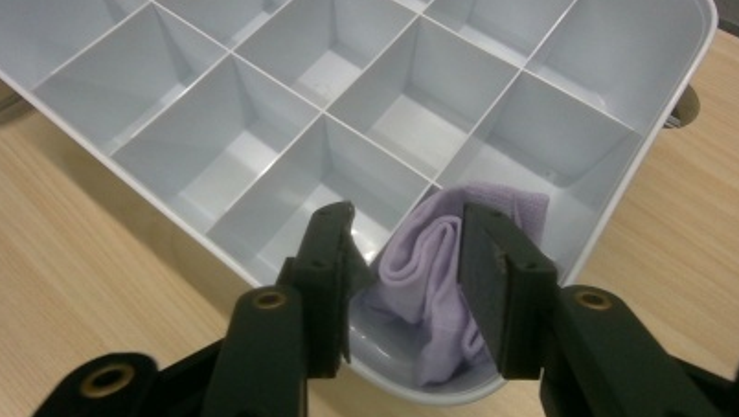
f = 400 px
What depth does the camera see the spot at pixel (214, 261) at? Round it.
0.22 m.
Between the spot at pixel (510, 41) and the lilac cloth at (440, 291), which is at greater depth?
The spot at pixel (510, 41).
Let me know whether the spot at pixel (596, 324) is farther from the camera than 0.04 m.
Yes.
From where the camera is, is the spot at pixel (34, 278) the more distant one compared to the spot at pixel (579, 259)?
Yes.
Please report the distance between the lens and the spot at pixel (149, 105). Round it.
0.25 m.
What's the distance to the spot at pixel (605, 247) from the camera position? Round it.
0.22 m.
